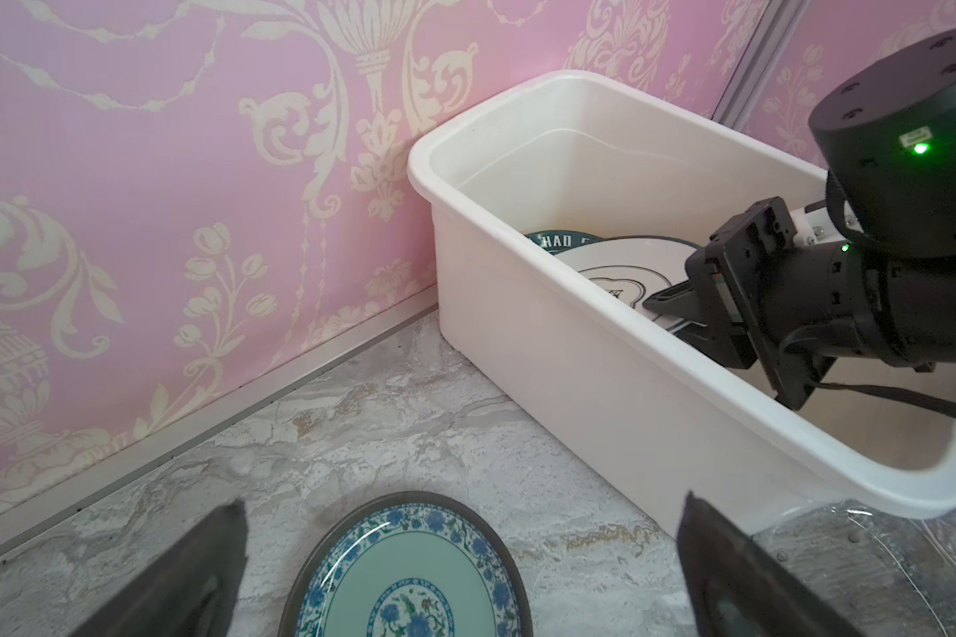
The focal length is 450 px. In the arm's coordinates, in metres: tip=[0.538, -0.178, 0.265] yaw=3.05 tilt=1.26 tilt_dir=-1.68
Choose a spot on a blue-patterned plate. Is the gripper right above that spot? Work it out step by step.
Blue-patterned plate: at (406, 595)
Where the gripper would land: below the picture
Error right in the picture ≈ -0.017 m
Error up in the picture ≈ 0.037 m
Picture right, in the arm's axes = (cos(yaw), sin(yaw)) = (cos(3.05), sin(3.05)) = (-0.996, 0.091)
Picture up, in the arm's axes = (-sin(yaw), cos(yaw)) = (-0.091, -0.996)
Move = error right × picture right + error up × picture up = -0.017 × (-0.996, 0.091) + 0.037 × (-0.091, -0.996) = (0.014, -0.038) m
New position = tip + move = (0.538, -0.178) + (0.014, -0.038) = (0.552, -0.216) m
Distance to move = √(0.014² + (-0.038)²) = 0.040 m
Lined up (within 0.02 m)? 0.040 ≥ 0.02, so no
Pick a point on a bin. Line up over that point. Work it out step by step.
Bin: at (588, 375)
Where the gripper would land: below the picture
Error right in the picture ≈ 0.094 m
Error up in the picture ≈ 0.128 m
Picture right, in the arm's axes = (cos(yaw), sin(yaw)) = (cos(3.05), sin(3.05)) = (-0.996, 0.091)
Picture up, in the arm's axes = (-sin(yaw), cos(yaw)) = (-0.091, -0.996)
Move = error right × picture right + error up × picture up = 0.094 × (-0.996, 0.091) + 0.128 × (-0.091, -0.996) = (-0.105, -0.119) m
New position = tip + move = (0.538, -0.178) + (-0.105, -0.119) = (0.433, -0.297) m
Distance to move = √((-0.105)² + (-0.119)²) = 0.159 m
Lined up already (within 0.02 m)? 0.159 ≥ 0.02, so no
